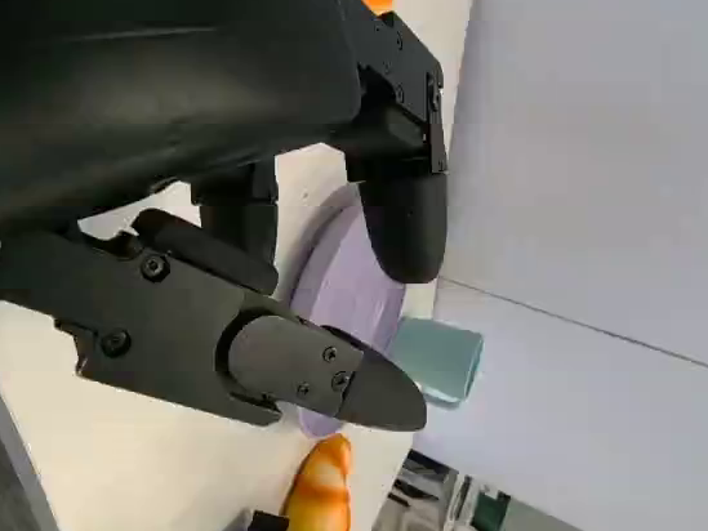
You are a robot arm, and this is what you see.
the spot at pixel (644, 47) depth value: 47 centimetres.
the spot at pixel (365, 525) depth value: 75 centimetres.
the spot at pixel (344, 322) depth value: 42 centimetres.
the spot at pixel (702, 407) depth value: 59 centimetres.
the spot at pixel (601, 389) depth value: 66 centimetres.
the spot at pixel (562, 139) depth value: 55 centimetres.
